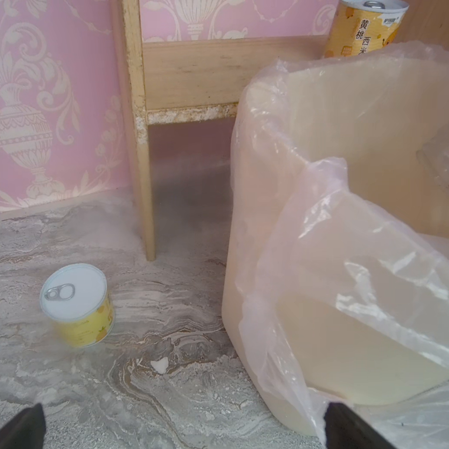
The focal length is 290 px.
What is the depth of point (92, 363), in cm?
34.7
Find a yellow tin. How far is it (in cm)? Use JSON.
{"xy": [78, 306], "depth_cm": 32.5}
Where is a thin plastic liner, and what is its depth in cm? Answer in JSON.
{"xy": [379, 250], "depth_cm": 11.0}
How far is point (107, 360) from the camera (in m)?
0.349
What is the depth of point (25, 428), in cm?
8.4
